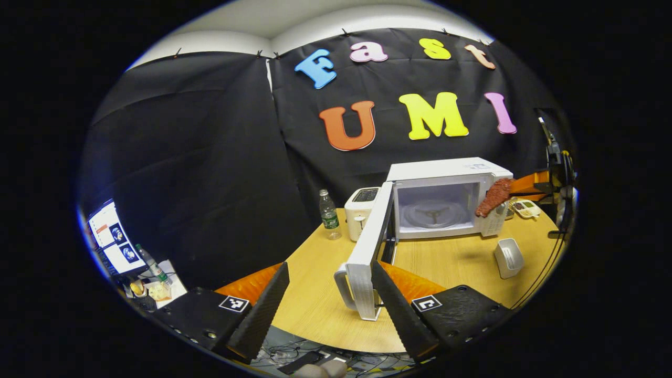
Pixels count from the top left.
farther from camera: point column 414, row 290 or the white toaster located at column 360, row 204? The white toaster located at column 360, row 204.
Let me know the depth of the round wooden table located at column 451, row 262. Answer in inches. 13.7 in.
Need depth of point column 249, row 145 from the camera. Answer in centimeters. 76.4 cm.
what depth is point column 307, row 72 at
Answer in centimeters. 76.2 cm.
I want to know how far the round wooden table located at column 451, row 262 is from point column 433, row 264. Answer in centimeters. 5.5 cm.
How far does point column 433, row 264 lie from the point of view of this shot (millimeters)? 370 mm.
